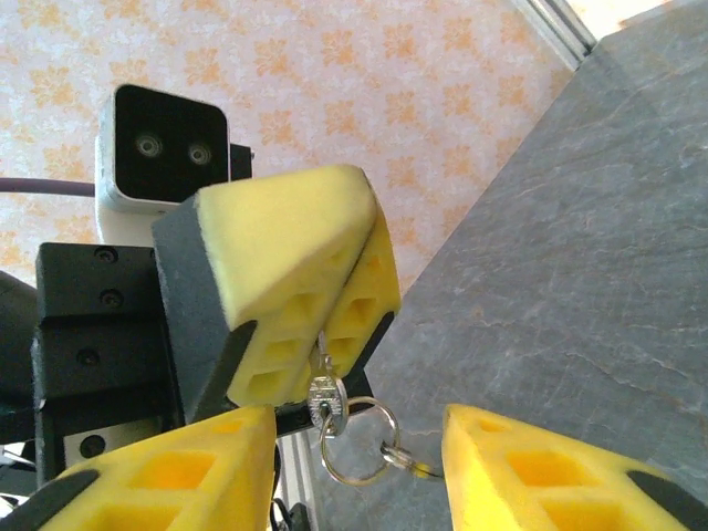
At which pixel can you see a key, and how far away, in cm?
column 325, row 398, 12 cm

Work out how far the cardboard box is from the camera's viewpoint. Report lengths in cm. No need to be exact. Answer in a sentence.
I can't answer that: there isn't a cardboard box in the photo.

